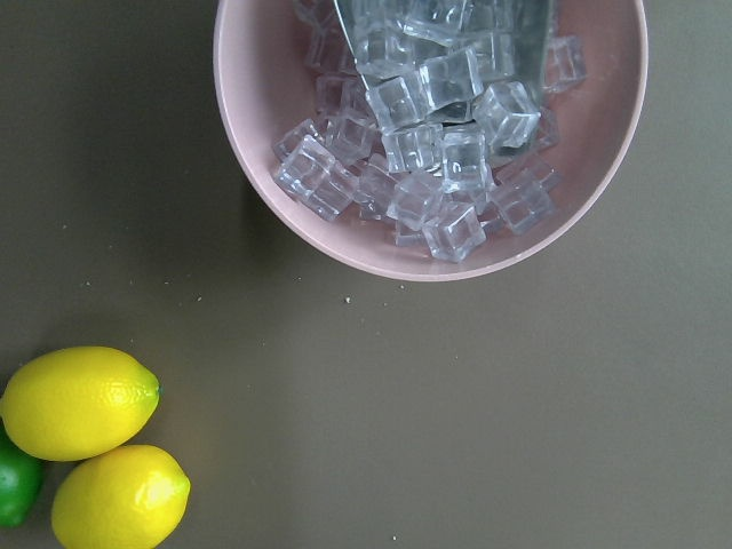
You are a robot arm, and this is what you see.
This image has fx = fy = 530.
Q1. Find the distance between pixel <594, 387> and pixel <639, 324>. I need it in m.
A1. 0.053

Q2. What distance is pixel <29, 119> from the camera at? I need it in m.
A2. 0.334

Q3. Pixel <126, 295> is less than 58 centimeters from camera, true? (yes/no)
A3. Yes

